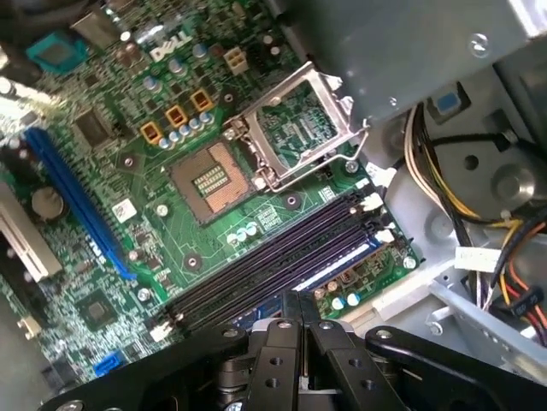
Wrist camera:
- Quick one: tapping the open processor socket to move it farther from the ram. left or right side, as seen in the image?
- Right.
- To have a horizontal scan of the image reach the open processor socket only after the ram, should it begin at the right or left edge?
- Right.
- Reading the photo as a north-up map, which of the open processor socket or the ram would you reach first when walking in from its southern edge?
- The ram.
